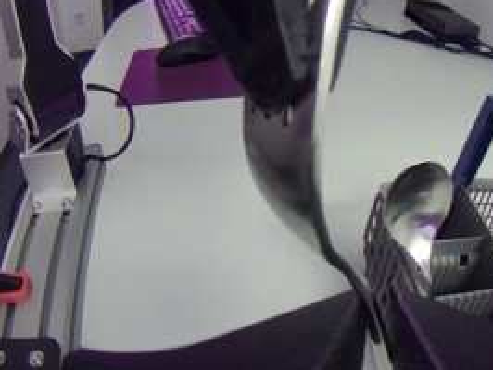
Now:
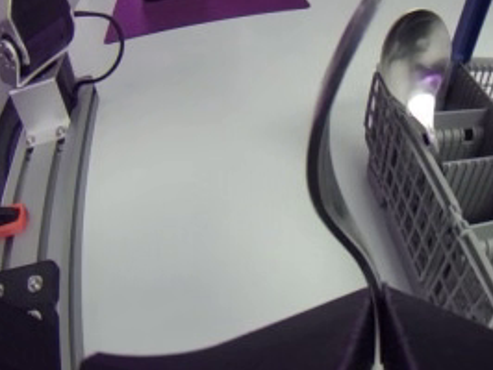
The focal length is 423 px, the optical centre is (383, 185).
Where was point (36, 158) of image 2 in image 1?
[41, 226]
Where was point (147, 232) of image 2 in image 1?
[146, 319]
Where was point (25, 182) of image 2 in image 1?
[28, 249]
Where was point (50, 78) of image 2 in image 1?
[60, 149]
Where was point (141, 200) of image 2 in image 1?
[142, 285]
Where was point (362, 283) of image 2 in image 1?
out of view
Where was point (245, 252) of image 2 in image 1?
hidden
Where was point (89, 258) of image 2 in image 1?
[89, 335]
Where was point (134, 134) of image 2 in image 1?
[139, 213]
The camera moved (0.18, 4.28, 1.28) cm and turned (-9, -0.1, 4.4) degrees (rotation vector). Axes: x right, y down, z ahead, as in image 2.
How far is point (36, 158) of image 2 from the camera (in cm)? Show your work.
Match in image 1: (41, 226)
Lens distortion: too large to triangulate
Estimated depth: about 30.7 cm
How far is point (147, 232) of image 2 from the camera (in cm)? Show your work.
Match in image 1: (146, 319)
Lens distortion: too large to triangulate
Estimated depth: about 32.1 cm
